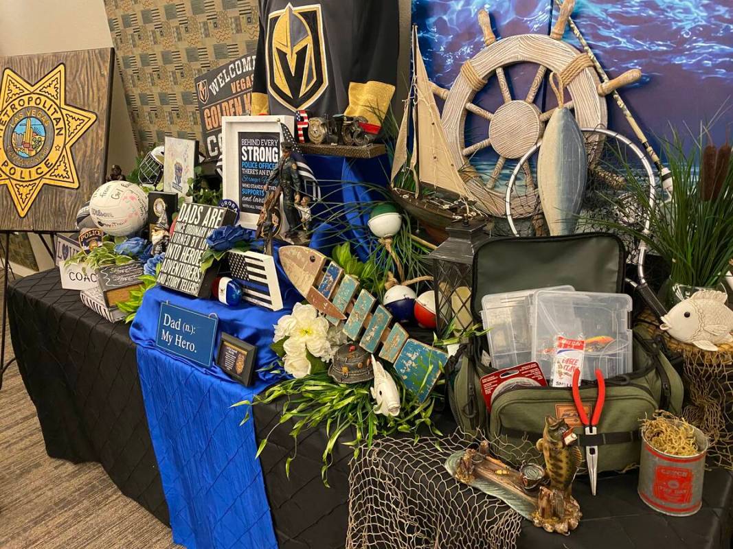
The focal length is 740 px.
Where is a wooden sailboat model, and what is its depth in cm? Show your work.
Pixel: (428, 160)
Edges: (413, 28), (440, 227)
Span in pixels = √((440 - 413)² + (227 - 28)²) = 201 px
Actual span ≈ 51.8 cm
Distance from the camera = focal length × actual span / span in pixels = 740 × 51.8 / 201 = 190.7 cm
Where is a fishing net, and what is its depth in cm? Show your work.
Pixel: (600, 193)
Edges: (492, 224), (655, 182)
Span in pixels = √((655 - 492)² + (224 - 182)²) = 168 px
Actual span ≈ 40.5 cm
Distance from the camera = focal length × actual span / span in pixels = 740 × 40.5 / 168 = 178.4 cm
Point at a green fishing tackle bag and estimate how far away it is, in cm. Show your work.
Pixel: (554, 402)
Edges: (521, 239), (600, 470)
Span in pixels = √((600 - 521)² + (470 - 239)²) = 244 px
Actual span ≈ 51.1 cm
Distance from the camera = focal length × actual span / span in pixels = 740 × 51.1 / 244 = 155.0 cm
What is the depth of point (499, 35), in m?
1.917
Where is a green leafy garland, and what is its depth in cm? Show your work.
Pixel: (341, 414)
Edges: (231, 406), (429, 416)
Span in pixels = √((429 - 231)² + (416 - 406)²) = 198 px
Actual span ≈ 46.7 cm
Distance from the camera = focal length × actual span / span in pixels = 740 × 46.7 / 198 = 174.5 cm
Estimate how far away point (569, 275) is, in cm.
162.8
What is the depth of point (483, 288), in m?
1.644
